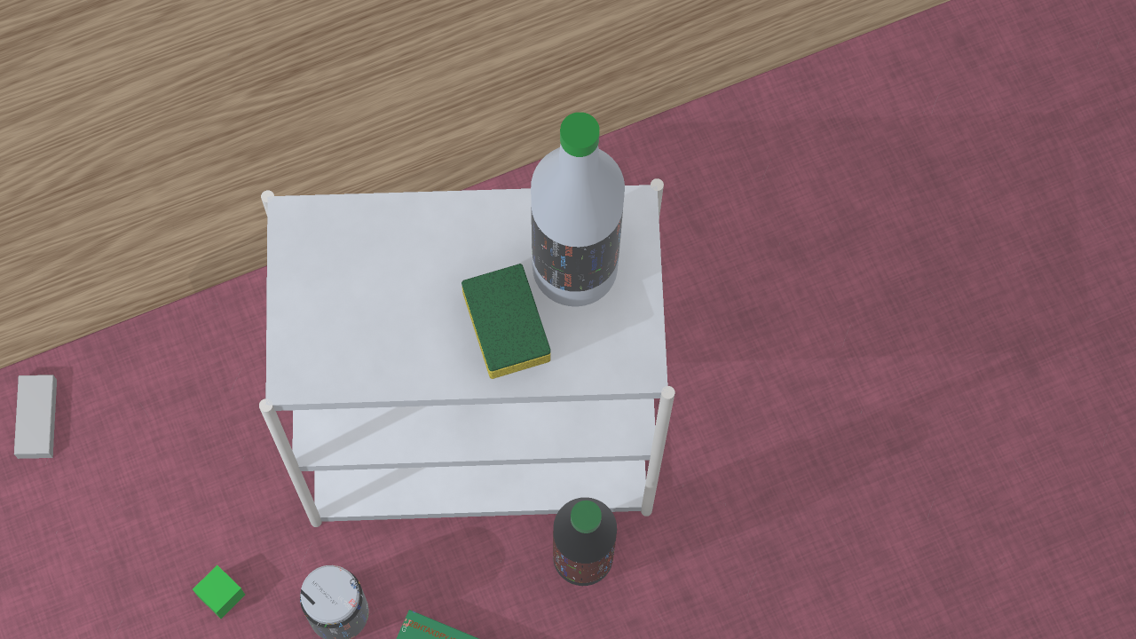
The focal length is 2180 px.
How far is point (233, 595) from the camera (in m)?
2.247
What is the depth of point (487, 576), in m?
2.289
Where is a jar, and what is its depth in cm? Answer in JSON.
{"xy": [334, 603], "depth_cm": 217.5}
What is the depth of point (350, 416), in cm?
210.8
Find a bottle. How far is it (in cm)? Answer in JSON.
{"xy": [576, 216], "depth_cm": 173.5}
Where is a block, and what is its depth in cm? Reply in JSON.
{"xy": [35, 416], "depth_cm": 232.0}
